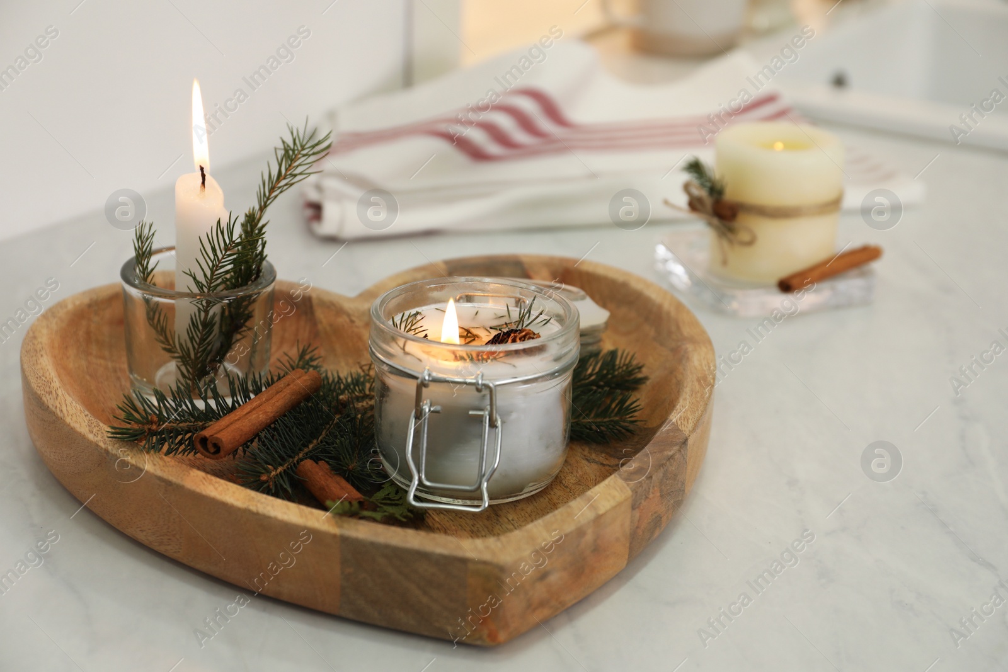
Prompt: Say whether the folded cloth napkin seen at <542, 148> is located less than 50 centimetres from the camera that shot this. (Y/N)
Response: N

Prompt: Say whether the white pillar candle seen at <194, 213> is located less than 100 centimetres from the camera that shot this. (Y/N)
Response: Y

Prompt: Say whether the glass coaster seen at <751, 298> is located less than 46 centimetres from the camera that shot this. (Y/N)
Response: N

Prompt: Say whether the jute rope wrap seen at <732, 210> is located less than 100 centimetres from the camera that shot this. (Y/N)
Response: Y

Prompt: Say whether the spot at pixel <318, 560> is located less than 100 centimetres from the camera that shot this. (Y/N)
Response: Y

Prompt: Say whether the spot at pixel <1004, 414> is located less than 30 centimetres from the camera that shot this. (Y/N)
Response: N

